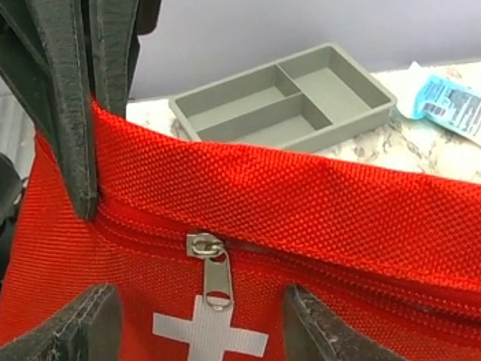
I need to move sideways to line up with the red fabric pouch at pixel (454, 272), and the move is 0.057 m to the right.
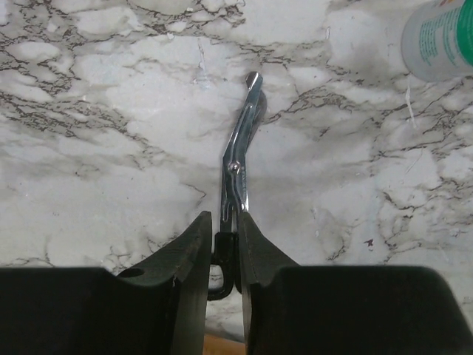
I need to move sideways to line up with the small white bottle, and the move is 0.106 m to the right.
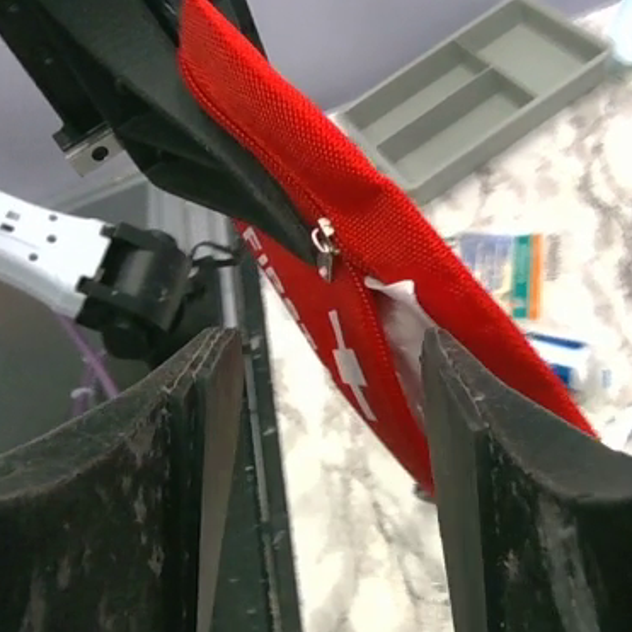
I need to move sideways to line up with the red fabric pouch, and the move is 0.011 m to the right.
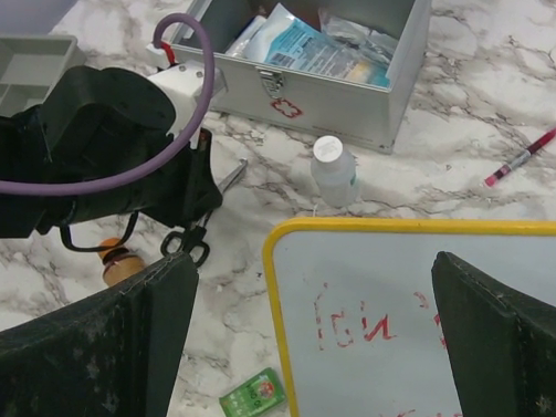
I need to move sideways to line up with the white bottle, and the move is 0.012 m to the right.
